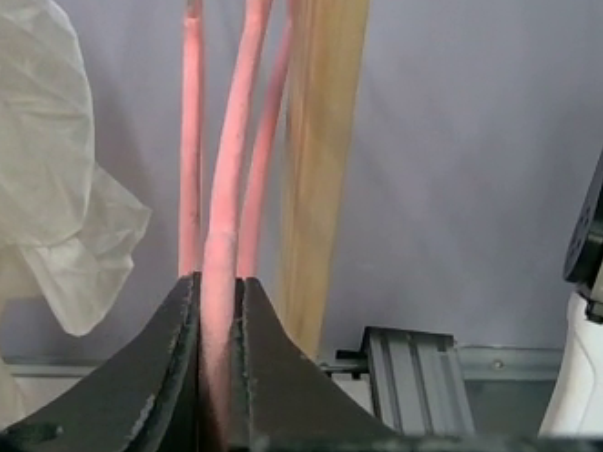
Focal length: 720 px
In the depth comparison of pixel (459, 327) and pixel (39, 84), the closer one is pixel (39, 84).
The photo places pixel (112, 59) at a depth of fifty-two centimetres.
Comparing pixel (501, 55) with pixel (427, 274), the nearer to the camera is pixel (501, 55).
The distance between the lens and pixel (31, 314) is seventy centimetres.
